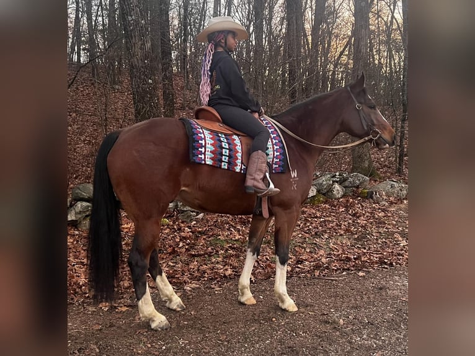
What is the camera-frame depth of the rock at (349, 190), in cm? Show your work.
Edge pixels: (343, 188), (356, 188)
True size across the line of sight ~ 31.9 cm
Apparent size = 356 - 343 = 13 px
Focal length ~ 350 px
Depth = focal length * true size / apparent size = 350 * 31.9 / 13 = 858.8 cm
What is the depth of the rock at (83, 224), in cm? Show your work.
Edge pixels: (86, 216), (86, 232)
True size across the line of sight ~ 26.7 cm
Apparent size = 232 - 216 = 16 px
Depth = focal length * true size / apparent size = 350 * 26.7 / 16 = 584.1 cm
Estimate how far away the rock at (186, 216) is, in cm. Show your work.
Edge pixels: (178, 216), (195, 216)
True size across the line of sight ~ 33.0 cm
Apparent size = 195 - 178 = 17 px
Depth = focal length * true size / apparent size = 350 * 33.0 / 17 = 679.4 cm
